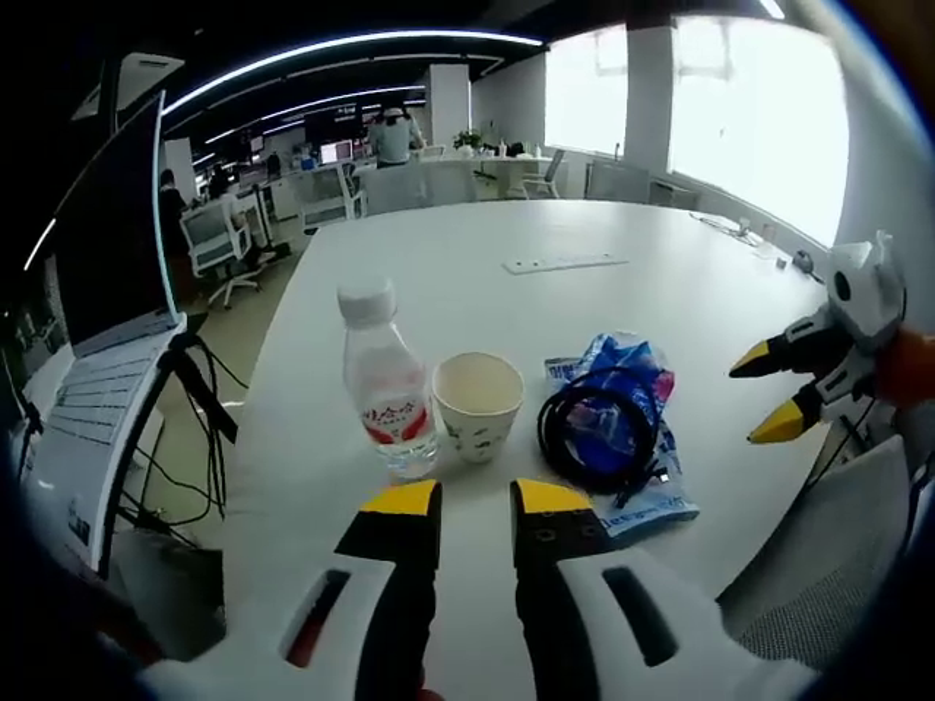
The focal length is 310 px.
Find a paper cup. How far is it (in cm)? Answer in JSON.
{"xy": [475, 386], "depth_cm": 26.2}
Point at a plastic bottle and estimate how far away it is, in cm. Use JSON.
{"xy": [384, 378], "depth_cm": 17.7}
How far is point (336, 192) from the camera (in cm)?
210.6
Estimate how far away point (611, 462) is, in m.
0.243
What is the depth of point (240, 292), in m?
2.264
